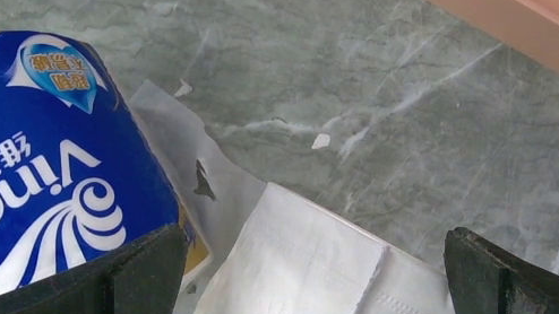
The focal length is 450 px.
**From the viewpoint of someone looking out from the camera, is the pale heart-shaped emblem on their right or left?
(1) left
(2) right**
1

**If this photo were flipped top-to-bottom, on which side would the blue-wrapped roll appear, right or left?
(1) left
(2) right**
1

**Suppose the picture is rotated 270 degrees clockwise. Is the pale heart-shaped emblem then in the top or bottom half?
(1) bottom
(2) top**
1

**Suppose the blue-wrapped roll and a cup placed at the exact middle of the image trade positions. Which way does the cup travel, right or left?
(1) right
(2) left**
2

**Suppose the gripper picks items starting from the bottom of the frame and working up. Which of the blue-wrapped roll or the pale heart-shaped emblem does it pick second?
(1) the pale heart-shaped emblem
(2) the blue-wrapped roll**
1

